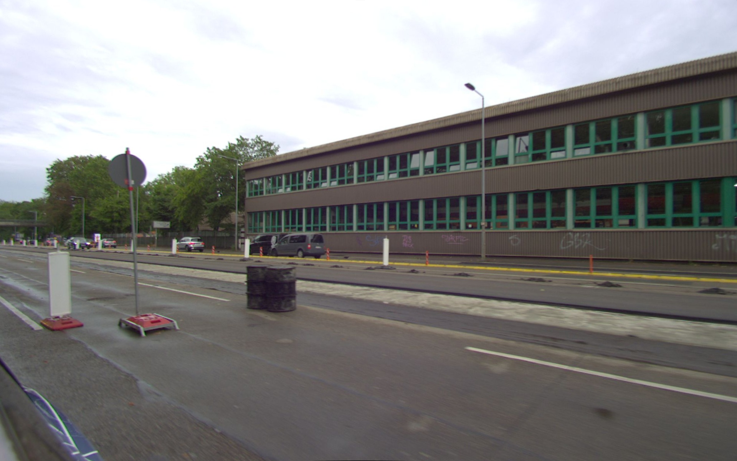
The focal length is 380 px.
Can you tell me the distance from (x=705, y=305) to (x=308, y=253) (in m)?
21.4

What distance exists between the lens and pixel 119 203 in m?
78.1

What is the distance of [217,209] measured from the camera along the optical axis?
5125 centimetres

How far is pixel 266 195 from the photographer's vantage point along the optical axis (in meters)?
45.0

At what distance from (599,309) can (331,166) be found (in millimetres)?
31861

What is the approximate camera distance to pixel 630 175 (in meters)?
21.6

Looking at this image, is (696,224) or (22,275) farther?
(696,224)

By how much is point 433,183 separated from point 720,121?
16.5 meters

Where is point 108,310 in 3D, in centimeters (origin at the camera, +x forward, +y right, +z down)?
(852, -567, 176)

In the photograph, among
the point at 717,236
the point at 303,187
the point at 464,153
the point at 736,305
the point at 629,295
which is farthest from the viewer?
the point at 303,187

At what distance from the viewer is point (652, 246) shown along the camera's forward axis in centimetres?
2088

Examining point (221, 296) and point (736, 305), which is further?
point (221, 296)

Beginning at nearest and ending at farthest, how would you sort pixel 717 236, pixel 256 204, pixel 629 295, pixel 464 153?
pixel 629 295
pixel 717 236
pixel 464 153
pixel 256 204

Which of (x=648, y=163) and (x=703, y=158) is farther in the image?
(x=648, y=163)

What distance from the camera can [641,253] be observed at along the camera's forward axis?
2119 cm

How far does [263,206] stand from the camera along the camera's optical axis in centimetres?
4498

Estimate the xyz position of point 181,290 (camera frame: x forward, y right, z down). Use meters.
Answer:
(11.56, -5.47, 1.80)

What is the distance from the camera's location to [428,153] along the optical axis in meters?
35.1

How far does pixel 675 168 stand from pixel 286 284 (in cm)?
2248

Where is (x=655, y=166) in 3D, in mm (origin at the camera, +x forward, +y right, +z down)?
(20899, 15960, -3344)

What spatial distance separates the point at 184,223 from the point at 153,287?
139ft

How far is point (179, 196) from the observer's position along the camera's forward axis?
54.3 metres

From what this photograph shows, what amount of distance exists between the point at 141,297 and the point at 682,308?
40.6 ft
